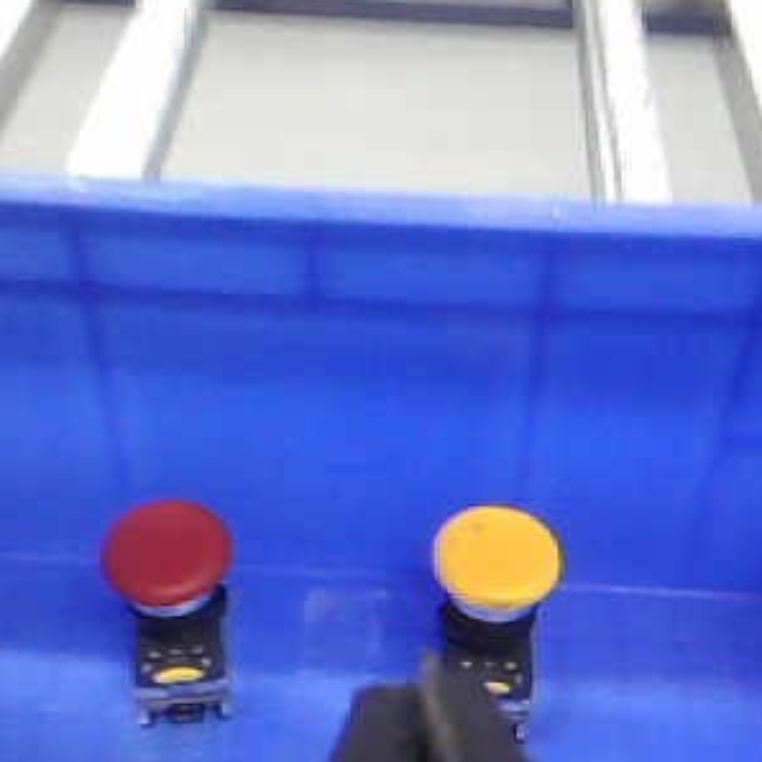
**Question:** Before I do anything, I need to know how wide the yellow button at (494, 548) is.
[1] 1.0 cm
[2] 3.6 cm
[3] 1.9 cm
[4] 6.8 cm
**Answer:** [2] 3.6 cm

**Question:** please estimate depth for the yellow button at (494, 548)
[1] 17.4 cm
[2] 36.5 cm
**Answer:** [2] 36.5 cm

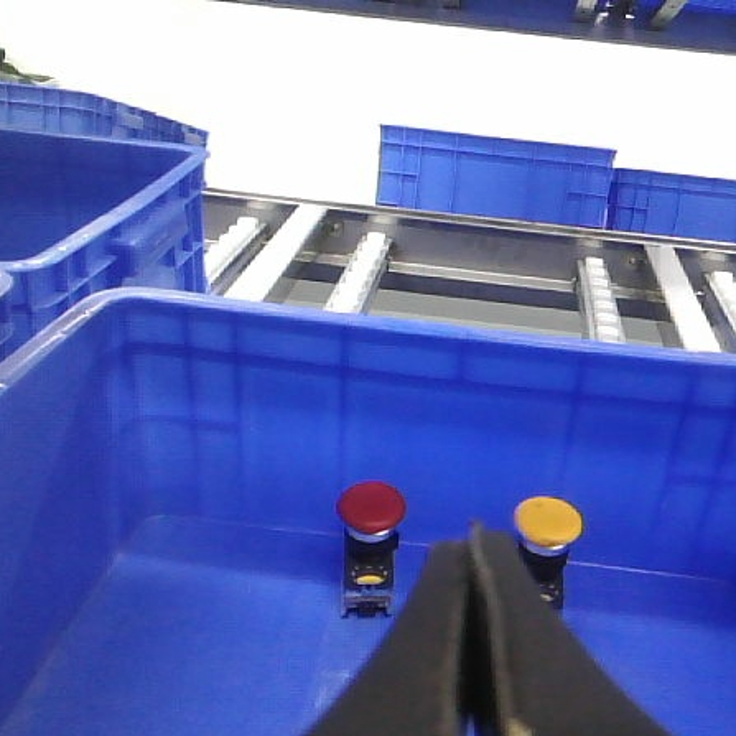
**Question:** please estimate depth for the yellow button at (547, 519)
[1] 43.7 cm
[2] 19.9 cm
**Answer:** [1] 43.7 cm

